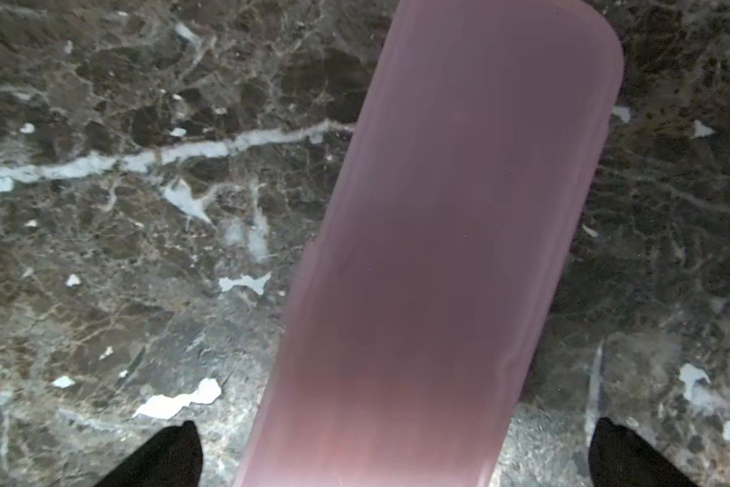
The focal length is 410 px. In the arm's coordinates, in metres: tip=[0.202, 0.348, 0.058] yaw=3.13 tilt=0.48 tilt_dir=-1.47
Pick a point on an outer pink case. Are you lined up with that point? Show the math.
Outer pink case: at (414, 419)
Where the gripper would land: (398, 386)
Error right in the image: about 0.005 m
Error up in the image: about -0.010 m
Image right, in the arm's axes = (cos(yaw), sin(yaw)) = (cos(3.13), sin(3.13)) = (-1.000, 0.012)
Image up, in the arm's axes = (-sin(yaw), cos(yaw)) = (-0.012, -1.000)
Move = error right * image right + error up * image up = 0.005 * (-1.000, 0.012) + (-0.010) * (-0.012, -1.000) = (-0.005, 0.010) m
Target = tip + move = (0.202, 0.348) + (-0.005, 0.010) = (0.197, 0.358) m
Distance to move = sqrt((-0.005)^2 + 0.010^2) = 0.011 m
Lined up (within 0.02 m)? 0.011 < 0.02, so yes
